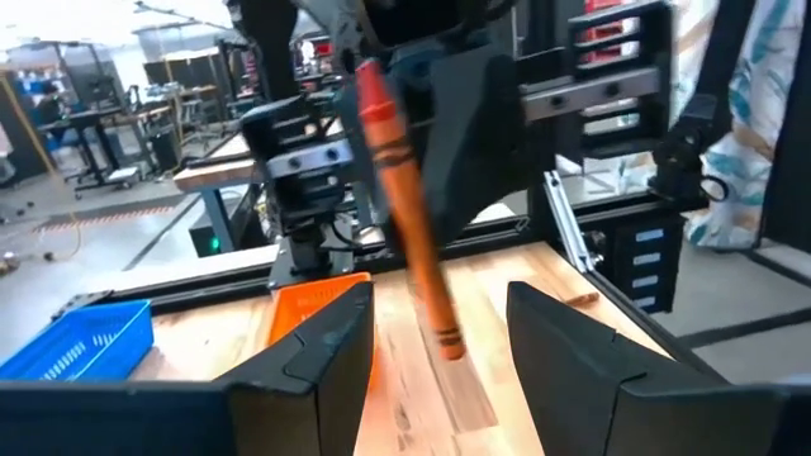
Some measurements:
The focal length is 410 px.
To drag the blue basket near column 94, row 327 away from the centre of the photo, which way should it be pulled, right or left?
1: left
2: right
1
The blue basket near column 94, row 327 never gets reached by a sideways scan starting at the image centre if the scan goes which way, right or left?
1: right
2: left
1
